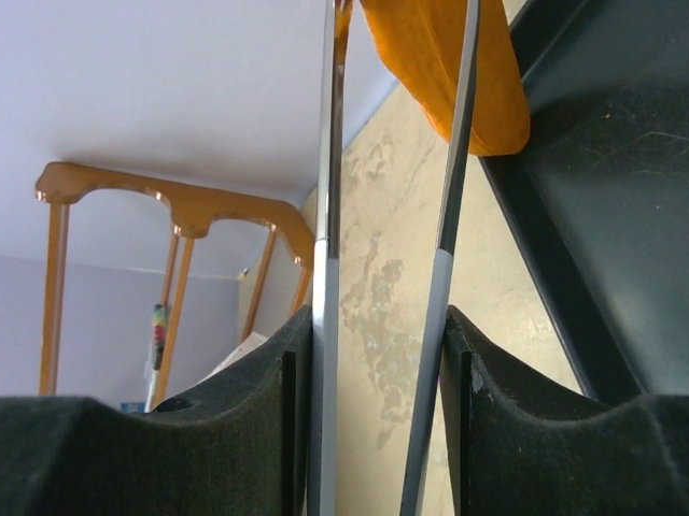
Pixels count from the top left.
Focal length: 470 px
Question: Can you tell if the spot at pixel <262, 447> is more than 2.9 centimetres away from the camera?
Answer: Yes

Question: How far back from the lens is the spot at pixel <679, 128>, in cm?
Answer: Approx. 20.6 centimetres

Question: distance from camera to the spot at pixel <675, 294>, in cm?
Answer: Approx. 19.9 centimetres

Question: what is distance between the spot at pixel <262, 447> and the spot at pixel <158, 39>
In cm, please.
Answer: Approx. 45.9 centimetres

Question: Is the spot at pixel <353, 243> further back in the scene than the spot at pixel <71, 317>?
Answer: No

